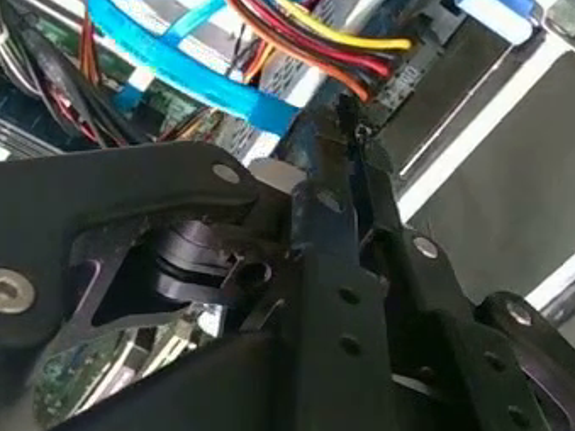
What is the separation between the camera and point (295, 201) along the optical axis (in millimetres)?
121

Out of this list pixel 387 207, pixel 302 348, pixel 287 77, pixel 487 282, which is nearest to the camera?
pixel 302 348

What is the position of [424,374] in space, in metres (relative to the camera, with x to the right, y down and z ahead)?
(0.020, 0.023, 0.099)

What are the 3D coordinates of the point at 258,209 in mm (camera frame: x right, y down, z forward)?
(-5, -1, 118)

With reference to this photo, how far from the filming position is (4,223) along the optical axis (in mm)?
78

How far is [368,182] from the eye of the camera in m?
0.139

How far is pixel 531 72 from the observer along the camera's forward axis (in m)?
0.153

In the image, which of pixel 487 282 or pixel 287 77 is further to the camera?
pixel 487 282

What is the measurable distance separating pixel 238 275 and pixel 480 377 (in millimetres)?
41

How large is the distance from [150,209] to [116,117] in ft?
0.552

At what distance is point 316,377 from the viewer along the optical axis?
7.4 centimetres

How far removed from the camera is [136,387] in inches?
2.83

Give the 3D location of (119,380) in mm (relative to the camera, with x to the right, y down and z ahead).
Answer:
(-79, 77, 317)

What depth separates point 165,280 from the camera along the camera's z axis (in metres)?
0.107

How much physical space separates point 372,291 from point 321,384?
2.4cm

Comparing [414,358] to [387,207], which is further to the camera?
[387,207]

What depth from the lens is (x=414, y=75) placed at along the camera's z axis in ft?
0.478

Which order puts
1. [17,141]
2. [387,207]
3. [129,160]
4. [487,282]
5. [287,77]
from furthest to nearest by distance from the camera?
[17,141] > [487,282] > [287,77] > [387,207] > [129,160]

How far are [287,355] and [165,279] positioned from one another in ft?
0.116

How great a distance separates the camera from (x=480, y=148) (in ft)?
0.919

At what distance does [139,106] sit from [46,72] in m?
0.053

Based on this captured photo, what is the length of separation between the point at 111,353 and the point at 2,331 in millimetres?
270

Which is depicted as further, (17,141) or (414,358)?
(17,141)
